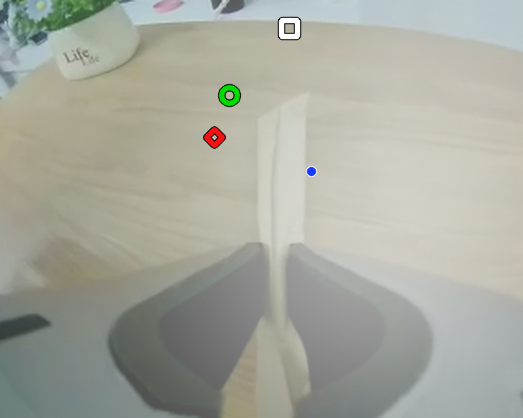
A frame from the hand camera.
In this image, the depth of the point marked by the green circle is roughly 218 mm.
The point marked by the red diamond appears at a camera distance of 197 mm.
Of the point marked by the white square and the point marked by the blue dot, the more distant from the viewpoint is the point marked by the white square.
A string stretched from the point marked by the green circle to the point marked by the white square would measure 153 mm.
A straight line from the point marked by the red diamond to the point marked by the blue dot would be 86 mm long.
